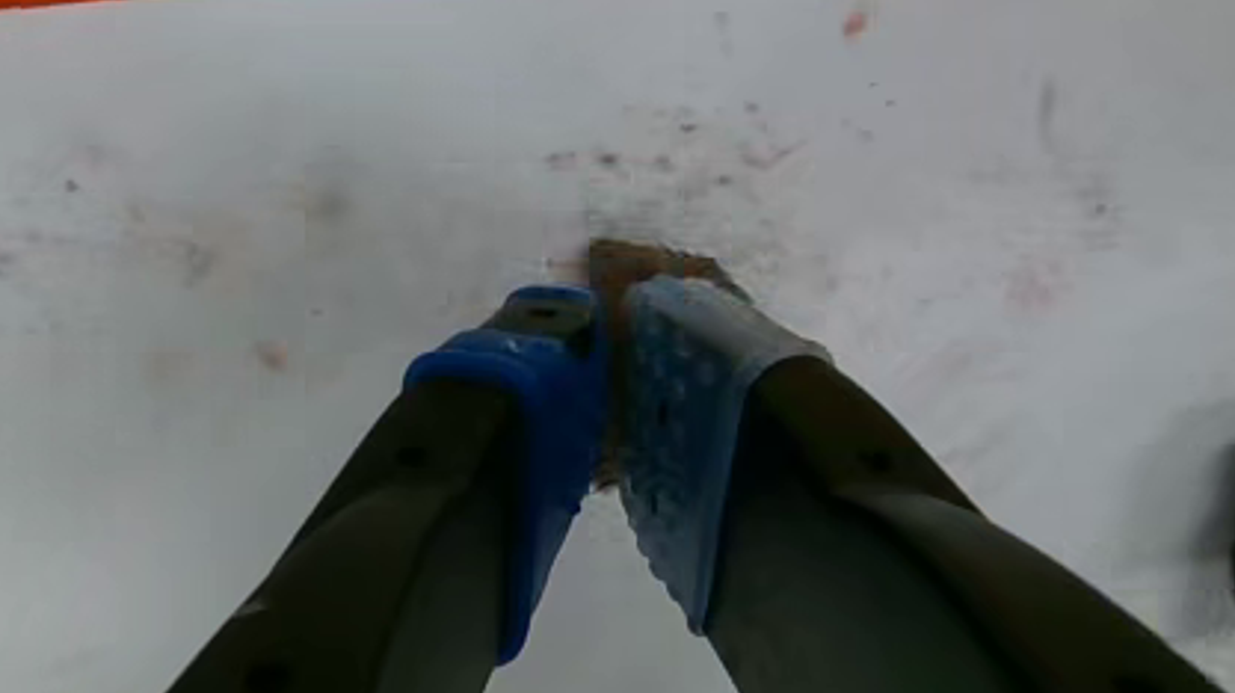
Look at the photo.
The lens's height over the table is 13.1cm.
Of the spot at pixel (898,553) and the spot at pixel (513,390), the spot at pixel (513,390) is lower.
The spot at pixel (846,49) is 0.0cm above the table.
